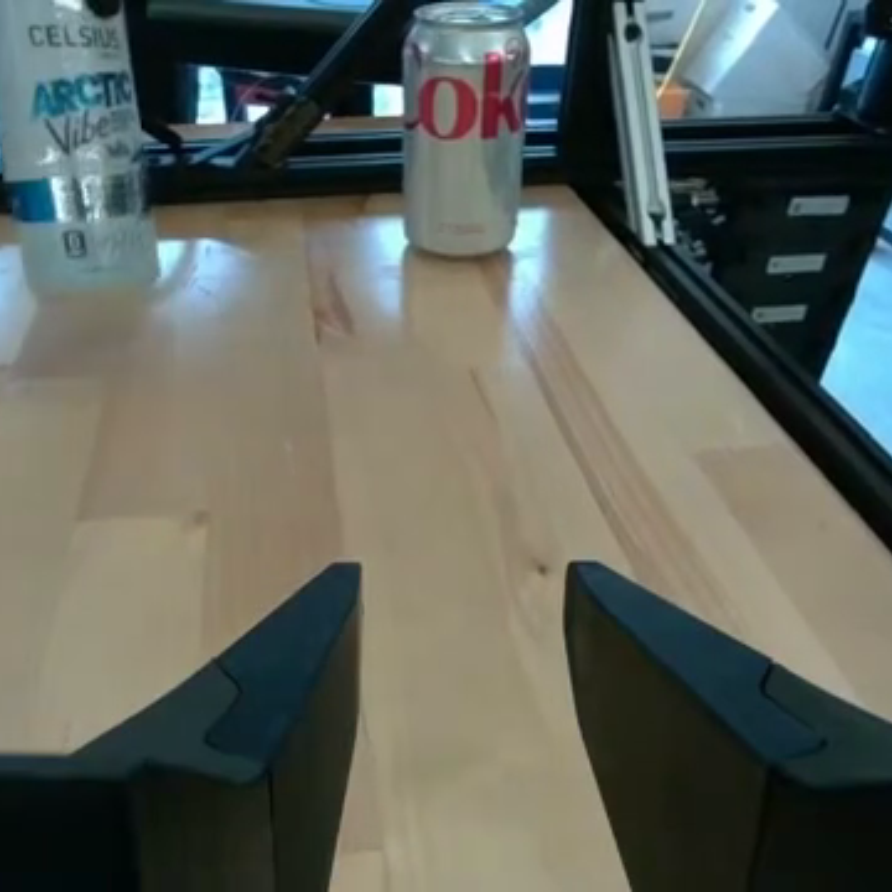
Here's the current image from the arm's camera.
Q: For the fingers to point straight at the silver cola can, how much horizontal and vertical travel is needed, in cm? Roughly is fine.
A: 3 centimetres right and 7 centimetres up
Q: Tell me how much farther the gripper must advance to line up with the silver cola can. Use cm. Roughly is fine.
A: 34 centimetres
